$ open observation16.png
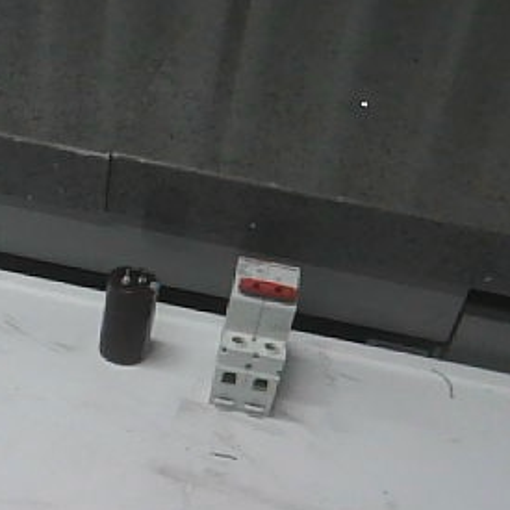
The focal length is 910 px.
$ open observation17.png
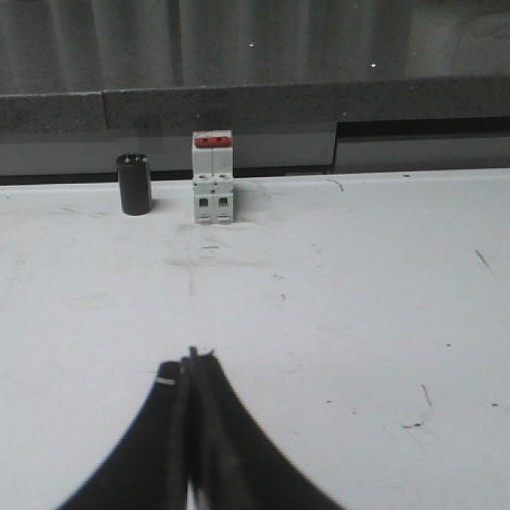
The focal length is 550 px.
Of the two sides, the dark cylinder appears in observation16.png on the left.
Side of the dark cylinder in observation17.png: left.
